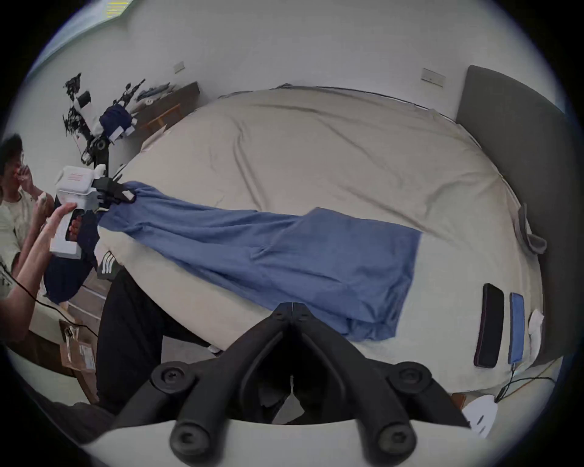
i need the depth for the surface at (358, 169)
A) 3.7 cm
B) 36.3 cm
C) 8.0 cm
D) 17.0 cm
B
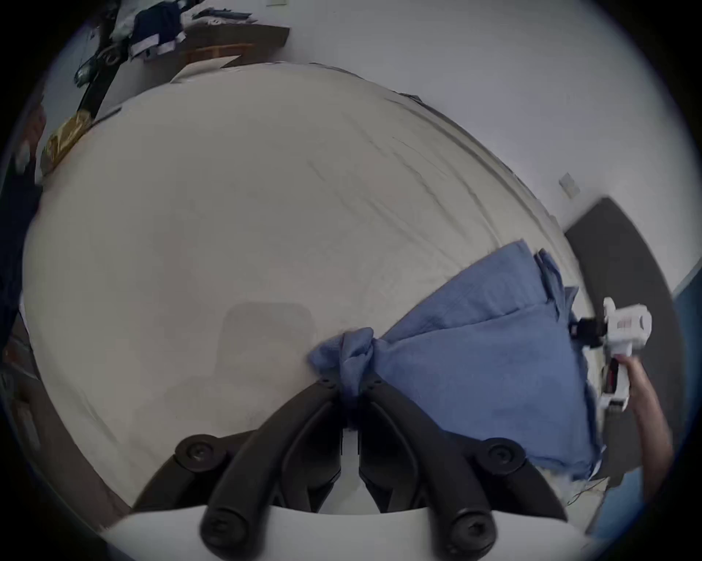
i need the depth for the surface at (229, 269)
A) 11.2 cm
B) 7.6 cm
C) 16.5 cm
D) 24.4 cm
A
